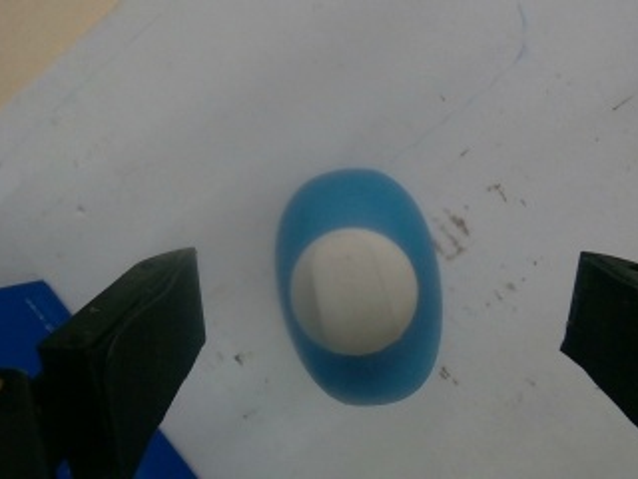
Query: Determine whether the white cap seen at (351,292) is located at a distance greater than 0.2 m from the camera. Yes or no?
Result: no
Query: Determine whether the surface at (88,154) is located at a distance greater than 0.69 m from the camera. Yes or no?
Result: no
Query: Determine whether the surface at (509,308) is located at a distance greater than 0.62 m from the camera. Yes or no?
Result: no
Query: Determine whether the surface at (194,40) is located at a distance greater than 0.2 m from the camera. Yes or no?
Result: yes
Query: Determine whether the surface at (300,104) is located at a distance greater than 0.5 m from the camera. Yes or no?
Result: no
Query: Determine whether the surface at (369,408) is located at a distance greater than 0.6 m from the camera. Yes or no?
Result: no
Query: Depth estimate for the surface at (132,26), please. Answer in a sentence.
Result: The range from the camera to the surface at (132,26) is 0.30 m.
Query: What's the depth to the surface at (162,160)? Tell me briefly.
Result: The camera depth at the surface at (162,160) is 0.31 m.
